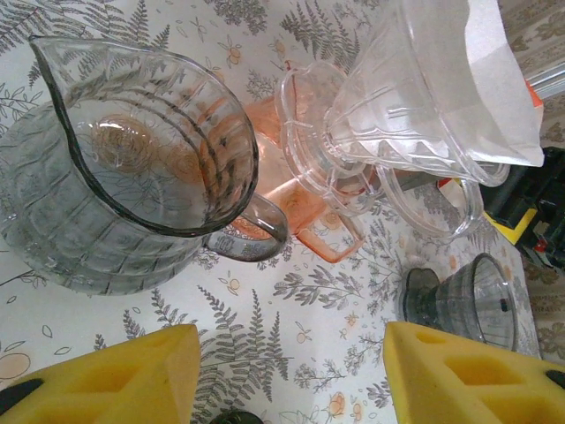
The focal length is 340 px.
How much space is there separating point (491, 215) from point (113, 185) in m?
0.26

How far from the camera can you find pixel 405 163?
6.46 inches

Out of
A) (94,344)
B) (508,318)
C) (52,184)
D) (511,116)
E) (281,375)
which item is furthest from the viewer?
(508,318)

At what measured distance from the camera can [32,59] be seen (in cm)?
19.0

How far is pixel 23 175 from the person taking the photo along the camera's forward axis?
13.9cm

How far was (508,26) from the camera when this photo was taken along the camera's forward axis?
0.63 meters

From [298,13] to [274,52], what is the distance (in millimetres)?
79

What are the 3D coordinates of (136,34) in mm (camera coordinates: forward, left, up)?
(236, 103, 124)

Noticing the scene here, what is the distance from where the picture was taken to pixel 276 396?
244 mm

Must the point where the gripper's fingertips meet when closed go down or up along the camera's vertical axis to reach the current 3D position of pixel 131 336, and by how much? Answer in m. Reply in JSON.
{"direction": "down", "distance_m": 0.035}

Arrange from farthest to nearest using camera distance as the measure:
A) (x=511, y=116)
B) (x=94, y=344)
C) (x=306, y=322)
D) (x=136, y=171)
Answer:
(x=306, y=322) > (x=136, y=171) > (x=94, y=344) > (x=511, y=116)

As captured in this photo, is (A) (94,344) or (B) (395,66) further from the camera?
(A) (94,344)

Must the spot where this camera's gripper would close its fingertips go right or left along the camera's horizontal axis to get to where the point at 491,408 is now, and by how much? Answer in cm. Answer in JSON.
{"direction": "right", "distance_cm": 3.2}

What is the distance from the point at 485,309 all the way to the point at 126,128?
0.39 m

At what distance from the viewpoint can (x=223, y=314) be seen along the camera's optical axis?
9.11 inches

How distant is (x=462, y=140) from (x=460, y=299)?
9.26 inches

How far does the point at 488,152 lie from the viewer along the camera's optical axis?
0.13 m

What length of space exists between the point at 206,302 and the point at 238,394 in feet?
0.21

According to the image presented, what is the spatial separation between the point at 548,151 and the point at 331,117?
17.5 centimetres

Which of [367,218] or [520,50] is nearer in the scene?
[367,218]

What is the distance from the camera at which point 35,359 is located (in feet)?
0.53

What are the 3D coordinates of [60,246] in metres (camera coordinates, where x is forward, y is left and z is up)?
(0.144, 0.095, -0.014)

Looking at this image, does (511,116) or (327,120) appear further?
(327,120)

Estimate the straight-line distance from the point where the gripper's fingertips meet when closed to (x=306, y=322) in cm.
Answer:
19.2

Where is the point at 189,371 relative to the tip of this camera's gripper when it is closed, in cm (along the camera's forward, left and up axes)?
(-0.9, 2.6, -0.5)

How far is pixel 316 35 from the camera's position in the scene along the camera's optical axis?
0.38m

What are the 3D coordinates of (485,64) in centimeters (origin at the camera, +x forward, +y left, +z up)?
(16.3, -9.6, 7.1)
